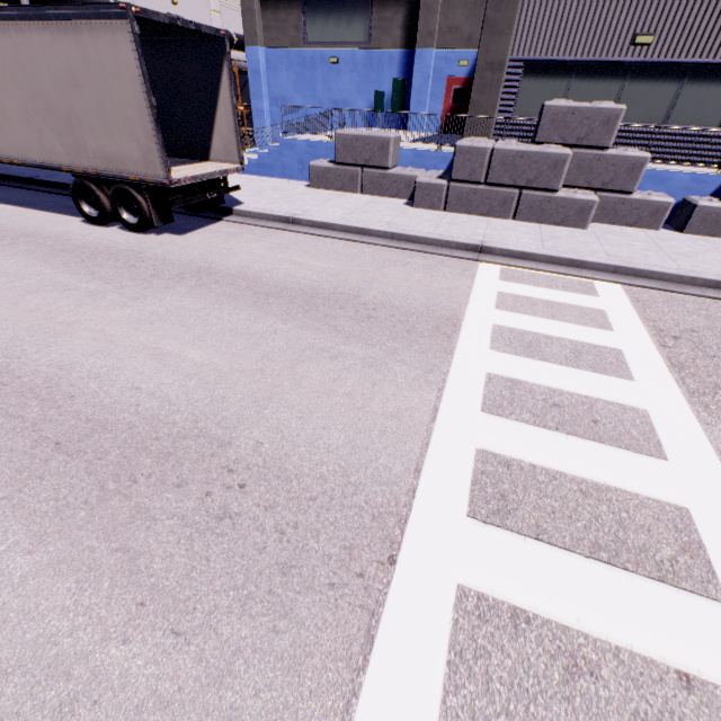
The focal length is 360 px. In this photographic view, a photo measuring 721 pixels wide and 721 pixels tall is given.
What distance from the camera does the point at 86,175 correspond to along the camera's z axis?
8.38m

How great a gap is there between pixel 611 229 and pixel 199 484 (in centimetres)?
1195

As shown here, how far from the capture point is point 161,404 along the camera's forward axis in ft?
13.2

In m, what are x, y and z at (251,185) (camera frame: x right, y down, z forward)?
(-3.92, -6.31, 12.98)

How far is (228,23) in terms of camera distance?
27.3 meters

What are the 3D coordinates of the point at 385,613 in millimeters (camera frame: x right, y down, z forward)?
(174, 1739, 2479)

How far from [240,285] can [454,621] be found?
6001 mm

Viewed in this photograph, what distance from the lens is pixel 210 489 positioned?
3.20 m

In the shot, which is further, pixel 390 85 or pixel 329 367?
pixel 390 85

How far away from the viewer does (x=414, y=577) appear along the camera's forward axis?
268cm

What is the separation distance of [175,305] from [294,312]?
6.46ft

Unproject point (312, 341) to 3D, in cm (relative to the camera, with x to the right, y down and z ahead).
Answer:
(-69, -27, 523)

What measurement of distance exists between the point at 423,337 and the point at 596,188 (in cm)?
869

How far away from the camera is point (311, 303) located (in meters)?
6.21

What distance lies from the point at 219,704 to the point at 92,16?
9998 millimetres

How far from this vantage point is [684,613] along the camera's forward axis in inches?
101

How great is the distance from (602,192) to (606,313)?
606 cm

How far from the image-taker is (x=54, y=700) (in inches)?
81.0

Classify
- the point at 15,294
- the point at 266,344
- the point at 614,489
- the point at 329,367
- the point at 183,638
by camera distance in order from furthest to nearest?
the point at 15,294 > the point at 266,344 > the point at 329,367 > the point at 614,489 > the point at 183,638

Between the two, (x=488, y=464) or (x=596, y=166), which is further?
(x=596, y=166)

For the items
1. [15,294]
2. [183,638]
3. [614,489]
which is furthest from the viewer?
[15,294]

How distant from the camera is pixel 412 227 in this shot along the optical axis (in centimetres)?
944
